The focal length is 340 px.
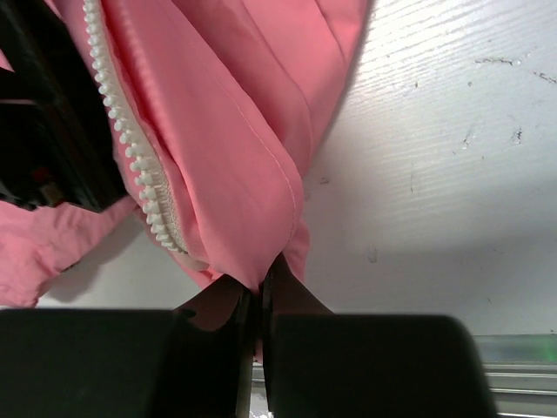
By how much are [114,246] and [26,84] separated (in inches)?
7.62

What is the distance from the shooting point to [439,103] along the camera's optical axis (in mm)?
171

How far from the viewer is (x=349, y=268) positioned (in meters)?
0.213

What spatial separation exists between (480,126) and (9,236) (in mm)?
352

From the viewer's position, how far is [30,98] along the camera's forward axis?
0.419ft

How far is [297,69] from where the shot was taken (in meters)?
0.175

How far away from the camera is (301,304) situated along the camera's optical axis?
0.083 meters

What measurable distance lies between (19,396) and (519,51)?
0.202 metres

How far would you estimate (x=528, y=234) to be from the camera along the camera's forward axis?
16.9cm

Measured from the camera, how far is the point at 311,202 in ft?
0.698

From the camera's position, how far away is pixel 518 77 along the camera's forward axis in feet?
0.510

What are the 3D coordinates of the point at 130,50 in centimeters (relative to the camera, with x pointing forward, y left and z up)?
(10.6, 4.7, 5.1)

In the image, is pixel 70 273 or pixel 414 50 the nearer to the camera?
pixel 414 50

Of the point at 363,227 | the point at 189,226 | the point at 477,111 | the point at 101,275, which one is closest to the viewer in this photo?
the point at 189,226

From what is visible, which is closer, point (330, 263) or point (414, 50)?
point (414, 50)

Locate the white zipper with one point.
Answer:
[131, 157]

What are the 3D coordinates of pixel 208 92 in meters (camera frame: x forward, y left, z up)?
(0.122, 0.025, 0.044)

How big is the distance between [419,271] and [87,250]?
0.865 feet
